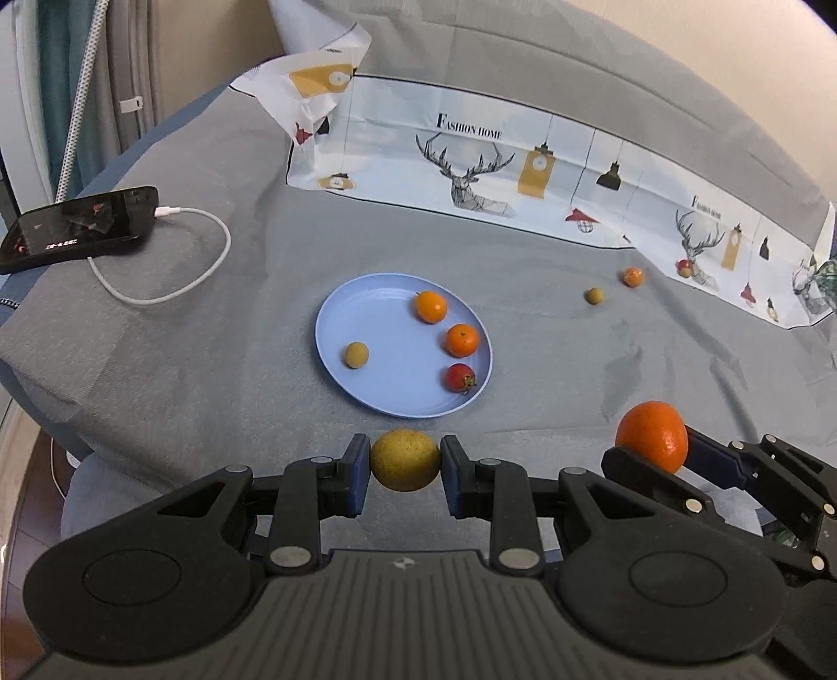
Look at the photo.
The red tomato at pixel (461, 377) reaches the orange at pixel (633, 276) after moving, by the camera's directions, 14 in to the right, 6 in up and 8 in forward.
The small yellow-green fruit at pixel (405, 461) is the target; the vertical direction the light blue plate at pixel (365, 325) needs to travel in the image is down.
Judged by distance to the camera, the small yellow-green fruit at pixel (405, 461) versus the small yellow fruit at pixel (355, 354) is closer.
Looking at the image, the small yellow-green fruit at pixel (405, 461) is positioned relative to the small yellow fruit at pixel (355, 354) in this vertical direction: down.
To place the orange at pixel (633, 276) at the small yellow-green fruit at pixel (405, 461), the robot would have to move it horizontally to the left in the image.
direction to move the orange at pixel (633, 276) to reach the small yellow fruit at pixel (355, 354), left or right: left
